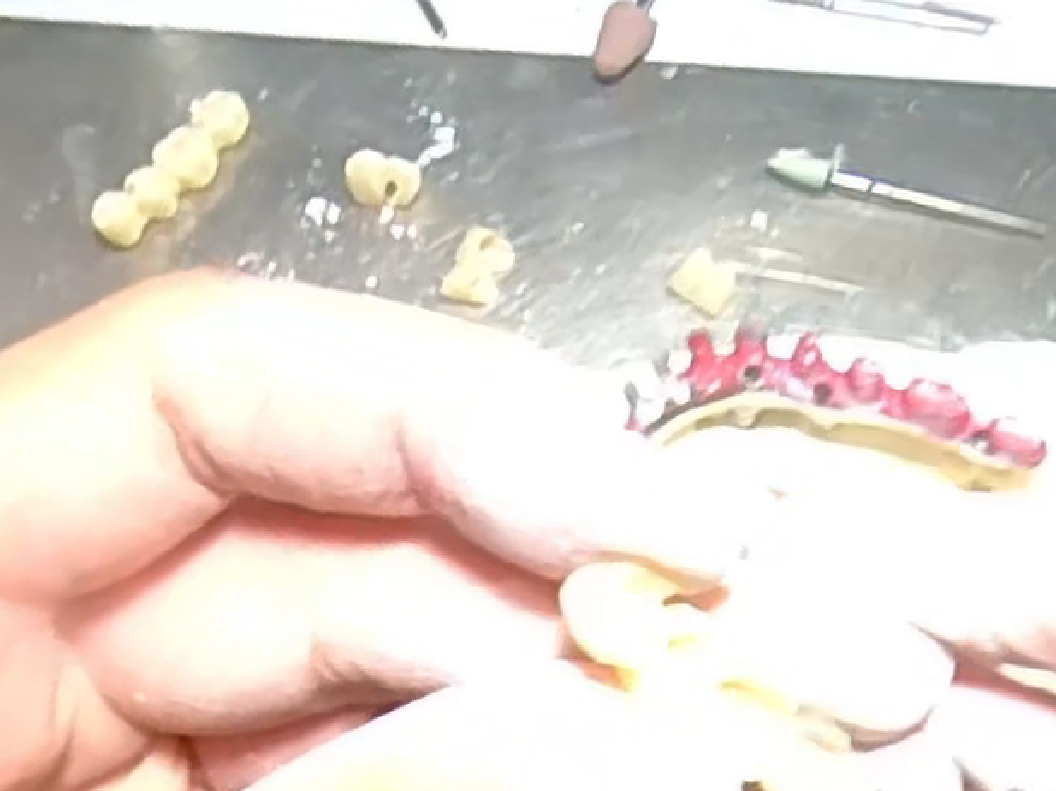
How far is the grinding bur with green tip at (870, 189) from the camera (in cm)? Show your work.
Endpoints: (766, 167), (1045, 226)
Actual span ~ 4.8 cm
Span in the image = sqrt((1045 - 766)**2 + (226 - 167)**2) = 285 px
Focal length ~ 1320 px
Depth = focal length * actual span / span in the image = 1320 * 4.8 / 285 = 22.2 cm
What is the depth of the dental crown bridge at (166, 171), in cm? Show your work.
Endpoints: (243, 98), (104, 240)
Actual span ~ 3.4 cm
Span in the image = sqrt((243 - 104)**2 + (240 - 98)**2) = 199 px
Depth = focal length * actual span / span in the image = 1320 * 3.4 / 199 = 22.6 cm
